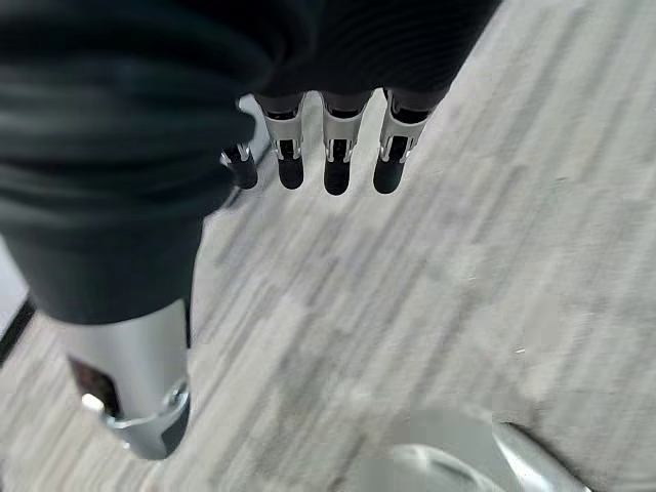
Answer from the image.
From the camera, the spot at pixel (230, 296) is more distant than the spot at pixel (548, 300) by 266 mm.
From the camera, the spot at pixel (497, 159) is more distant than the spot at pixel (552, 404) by 133 mm.
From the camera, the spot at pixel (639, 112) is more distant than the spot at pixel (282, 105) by 414 mm.
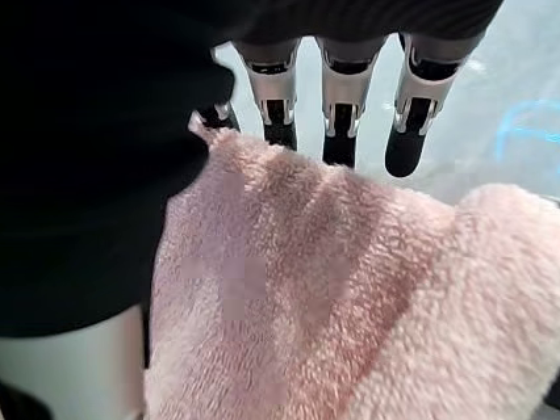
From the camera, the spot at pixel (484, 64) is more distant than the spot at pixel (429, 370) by 126 mm.
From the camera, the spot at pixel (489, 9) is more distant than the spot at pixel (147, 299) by 30 mm.
